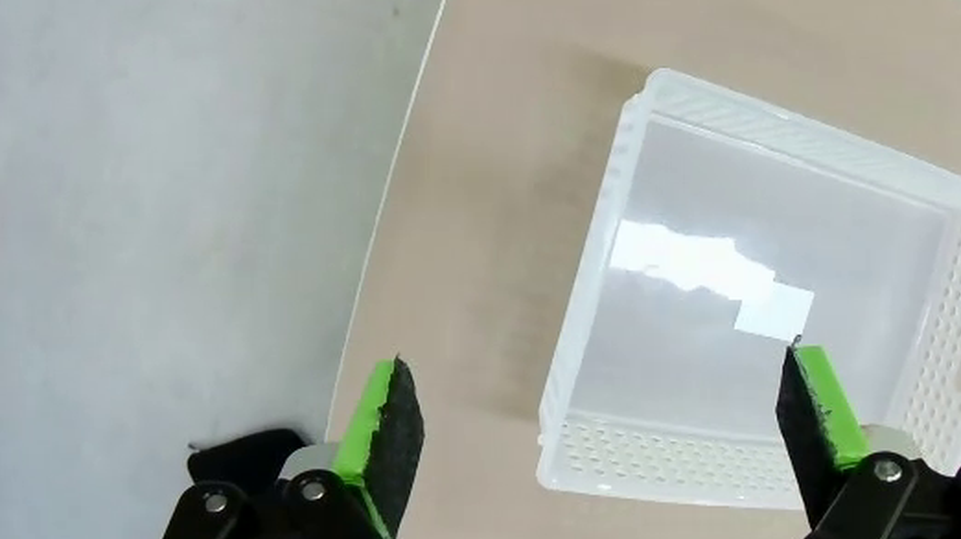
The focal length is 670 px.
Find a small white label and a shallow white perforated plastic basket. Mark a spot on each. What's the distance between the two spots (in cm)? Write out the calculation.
Small white label: pixel (779, 315), depth ≈ 41.0 cm
Shallow white perforated plastic basket: pixel (742, 214), depth ≈ 39.9 cm
Difference across the image ≈ 7.1 cm
Depth difference = 41.0 - 39.9 = 1.1 cm
Distance = sqrt(difference across the image^2 + depth difference^2) = sqrt(7.1^2 + 1.1^2) = 7.2 cm
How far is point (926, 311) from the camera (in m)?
0.437
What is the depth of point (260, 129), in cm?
112.5
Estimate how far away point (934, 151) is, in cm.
42.6
